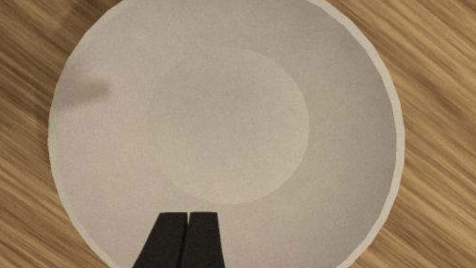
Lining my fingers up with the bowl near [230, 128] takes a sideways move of 0.9 centimetres right.
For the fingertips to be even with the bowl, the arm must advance 10.2 centimetres.
